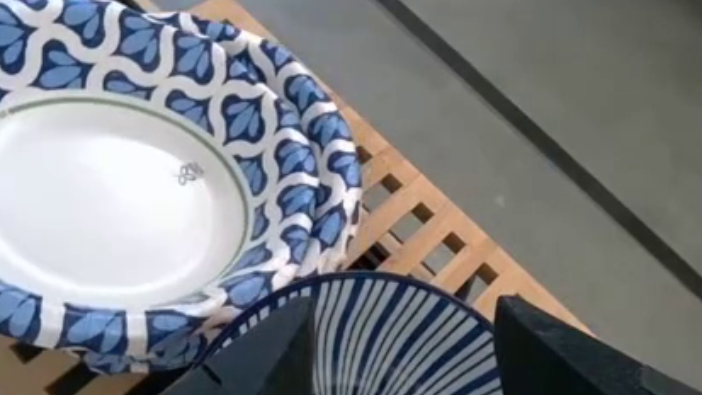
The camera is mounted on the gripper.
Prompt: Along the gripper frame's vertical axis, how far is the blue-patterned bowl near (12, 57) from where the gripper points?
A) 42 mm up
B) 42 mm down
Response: A

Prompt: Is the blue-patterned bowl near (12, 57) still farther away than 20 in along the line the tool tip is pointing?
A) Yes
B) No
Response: B

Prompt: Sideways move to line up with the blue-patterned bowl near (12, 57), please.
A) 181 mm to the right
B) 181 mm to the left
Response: B

